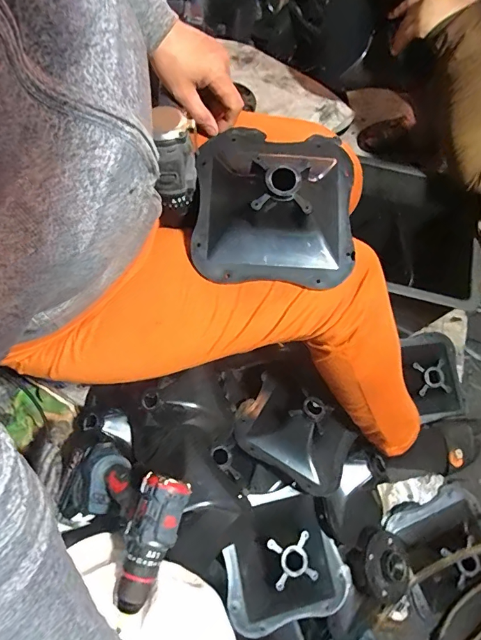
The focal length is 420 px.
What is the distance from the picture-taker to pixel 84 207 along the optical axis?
10.33 inches

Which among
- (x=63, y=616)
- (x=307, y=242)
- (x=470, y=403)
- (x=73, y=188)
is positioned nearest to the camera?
(x=73, y=188)

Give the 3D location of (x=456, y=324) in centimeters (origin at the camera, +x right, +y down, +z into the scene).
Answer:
(46.1, 1.0, 88.7)

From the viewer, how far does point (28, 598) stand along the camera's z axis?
30.6cm

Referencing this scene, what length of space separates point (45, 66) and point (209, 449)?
0.539 metres

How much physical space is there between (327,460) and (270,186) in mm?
442

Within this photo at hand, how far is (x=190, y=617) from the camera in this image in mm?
520

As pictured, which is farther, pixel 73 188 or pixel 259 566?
pixel 259 566

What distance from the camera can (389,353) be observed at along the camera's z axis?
55.6 centimetres

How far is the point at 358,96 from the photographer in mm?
1087

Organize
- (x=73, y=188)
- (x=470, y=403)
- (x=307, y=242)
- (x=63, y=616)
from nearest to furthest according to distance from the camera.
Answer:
(x=73, y=188)
(x=63, y=616)
(x=307, y=242)
(x=470, y=403)

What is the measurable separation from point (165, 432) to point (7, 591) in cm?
37.6

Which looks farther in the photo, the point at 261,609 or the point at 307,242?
the point at 261,609

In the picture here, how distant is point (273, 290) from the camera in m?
0.477

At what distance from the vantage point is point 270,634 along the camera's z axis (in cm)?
62.2

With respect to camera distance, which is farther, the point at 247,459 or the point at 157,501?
the point at 247,459

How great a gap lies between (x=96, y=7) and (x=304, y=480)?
615 millimetres

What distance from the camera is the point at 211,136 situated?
50.7cm

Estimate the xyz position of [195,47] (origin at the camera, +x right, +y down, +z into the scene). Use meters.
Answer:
(-0.048, -0.290, 0.440)

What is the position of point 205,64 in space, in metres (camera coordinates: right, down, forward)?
(-0.038, -0.272, 0.442)

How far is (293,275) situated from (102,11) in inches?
11.62

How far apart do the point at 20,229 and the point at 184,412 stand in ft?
1.520

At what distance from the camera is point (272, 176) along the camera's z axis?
42.4 cm
